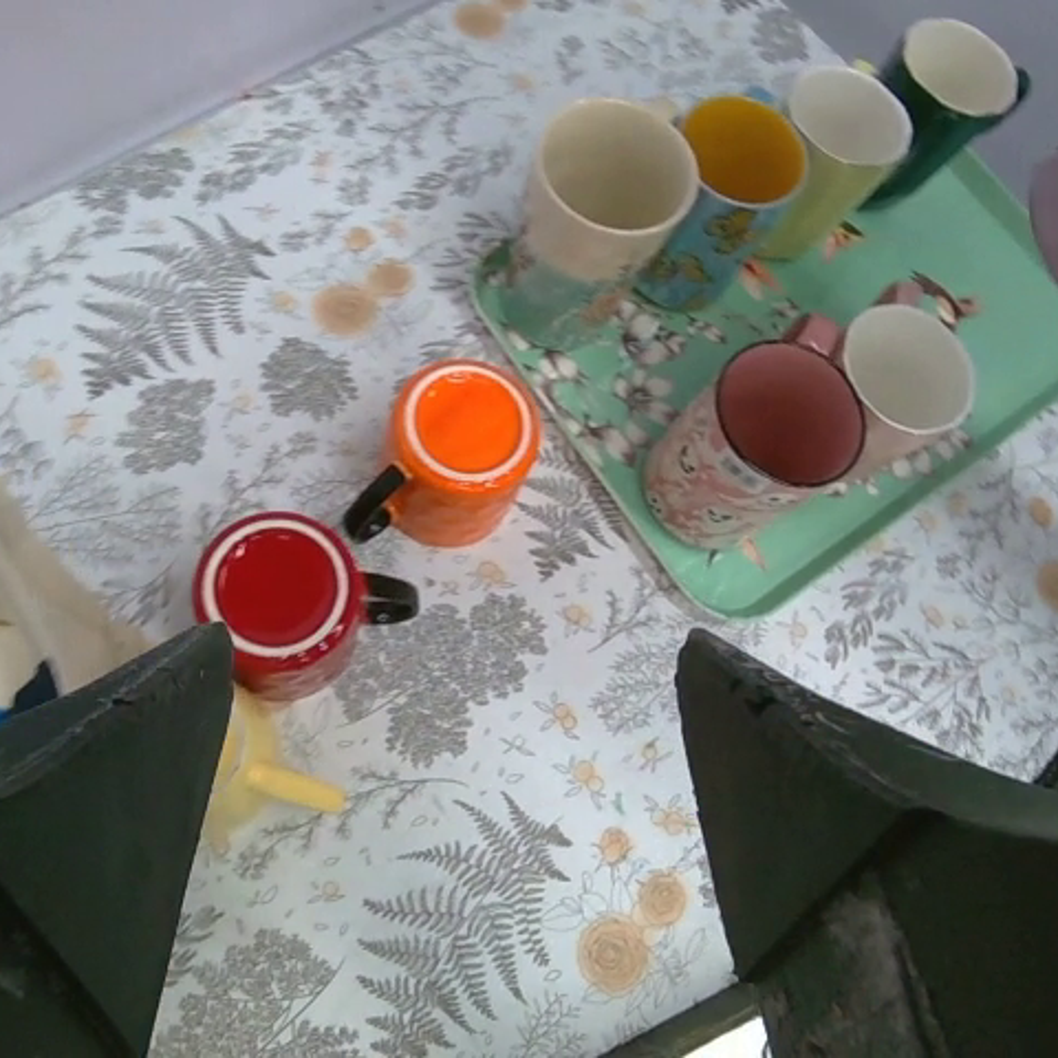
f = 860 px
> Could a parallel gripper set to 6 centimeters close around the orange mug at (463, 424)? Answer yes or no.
No
